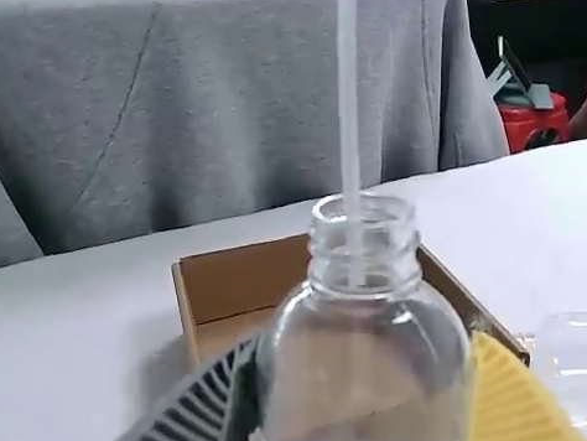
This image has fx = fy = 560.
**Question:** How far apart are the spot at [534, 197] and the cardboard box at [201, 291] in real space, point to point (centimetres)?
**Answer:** 31.2

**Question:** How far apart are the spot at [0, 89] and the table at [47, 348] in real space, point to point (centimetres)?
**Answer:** 18.3

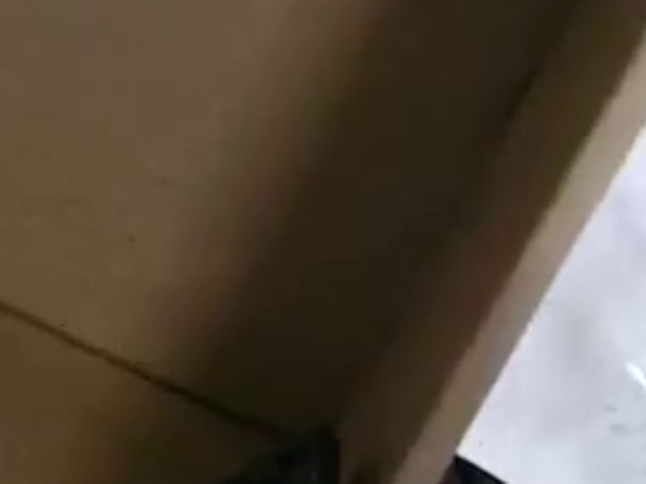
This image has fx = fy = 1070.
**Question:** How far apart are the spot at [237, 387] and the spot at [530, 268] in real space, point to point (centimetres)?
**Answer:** 5.8

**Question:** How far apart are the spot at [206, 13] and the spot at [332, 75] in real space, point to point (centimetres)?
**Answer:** 1.8

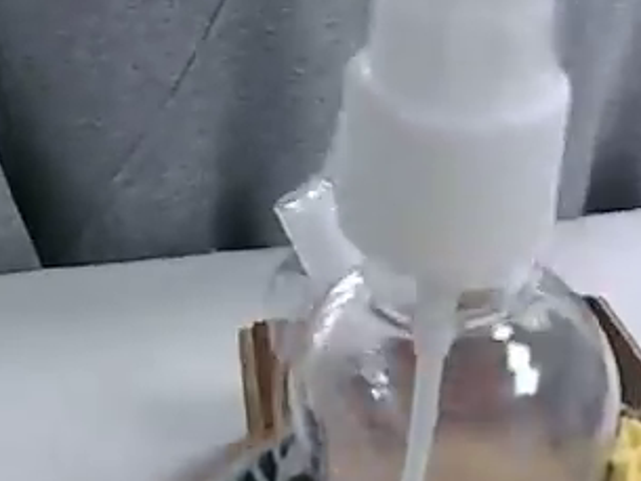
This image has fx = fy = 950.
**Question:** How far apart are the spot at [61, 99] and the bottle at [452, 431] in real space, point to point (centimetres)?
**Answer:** 41.7

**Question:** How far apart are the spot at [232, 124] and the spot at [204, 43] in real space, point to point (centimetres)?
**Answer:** 4.5

